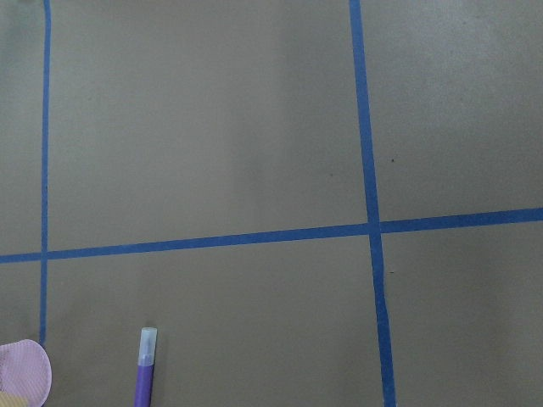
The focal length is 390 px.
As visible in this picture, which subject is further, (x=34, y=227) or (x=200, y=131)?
(x=34, y=227)

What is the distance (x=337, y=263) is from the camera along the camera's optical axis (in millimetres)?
349

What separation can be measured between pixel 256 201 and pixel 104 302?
21.2cm

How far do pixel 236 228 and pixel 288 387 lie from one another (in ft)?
0.506

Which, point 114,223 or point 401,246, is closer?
point 401,246

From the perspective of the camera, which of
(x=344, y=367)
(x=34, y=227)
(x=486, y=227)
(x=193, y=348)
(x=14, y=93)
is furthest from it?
(x=14, y=93)

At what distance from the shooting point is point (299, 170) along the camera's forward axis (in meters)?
0.371

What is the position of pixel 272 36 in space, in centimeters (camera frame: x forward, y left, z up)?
(39.6, -0.1, 16.7)

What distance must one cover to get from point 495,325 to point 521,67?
20.6 cm

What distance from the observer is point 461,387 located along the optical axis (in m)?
0.304

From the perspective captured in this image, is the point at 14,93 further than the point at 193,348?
Yes

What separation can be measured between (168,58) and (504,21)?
0.331m

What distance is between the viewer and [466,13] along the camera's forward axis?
1.090 feet

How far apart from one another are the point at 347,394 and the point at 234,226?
0.182m

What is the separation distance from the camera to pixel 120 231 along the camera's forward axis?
1.440 feet

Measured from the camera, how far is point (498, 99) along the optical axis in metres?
0.317

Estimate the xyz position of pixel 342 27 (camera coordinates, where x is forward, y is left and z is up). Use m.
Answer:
(0.371, -0.067, 0.166)

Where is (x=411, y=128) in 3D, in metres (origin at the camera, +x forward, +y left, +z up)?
(0.338, -0.121, 0.064)

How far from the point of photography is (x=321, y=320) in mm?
348

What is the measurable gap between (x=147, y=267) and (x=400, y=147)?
0.284 metres

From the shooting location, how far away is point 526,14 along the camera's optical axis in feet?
1.035

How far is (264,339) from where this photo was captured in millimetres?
365

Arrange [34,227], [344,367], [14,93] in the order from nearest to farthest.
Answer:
[344,367] < [34,227] < [14,93]
